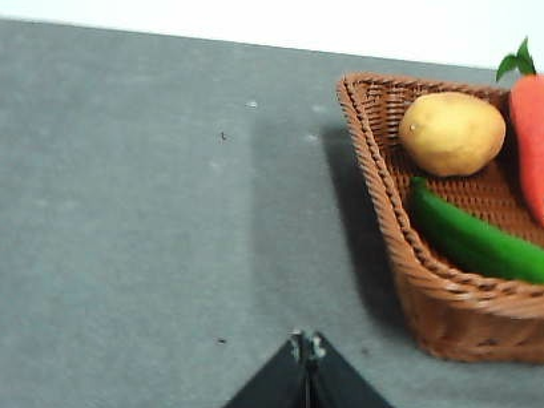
Question: In a sideways sweep starting at the far right edge of the camera view, does the gripper line up with the potato after or before its current spot? Format: JSON
Answer: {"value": "before"}

Question: With x increasing rightward, is the step dx from the image centre to the potato positive? Format: JSON
Answer: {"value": "yes"}

Question: Would the pepper near <490, 243> survive a crop that discards everything to the left of the gripper? Format: JSON
Answer: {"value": "yes"}

Question: Would the basket near <470, 310> have to move leftward in the picture to reach its centre? Format: JSON
Answer: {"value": "yes"}

